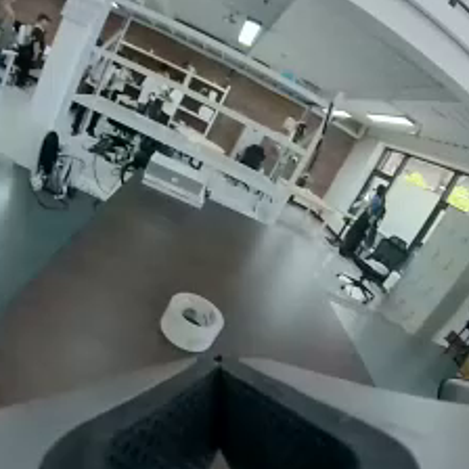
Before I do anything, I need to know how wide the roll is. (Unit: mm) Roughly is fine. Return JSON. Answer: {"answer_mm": 104}
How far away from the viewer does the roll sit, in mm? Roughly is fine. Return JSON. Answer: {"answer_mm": 544}
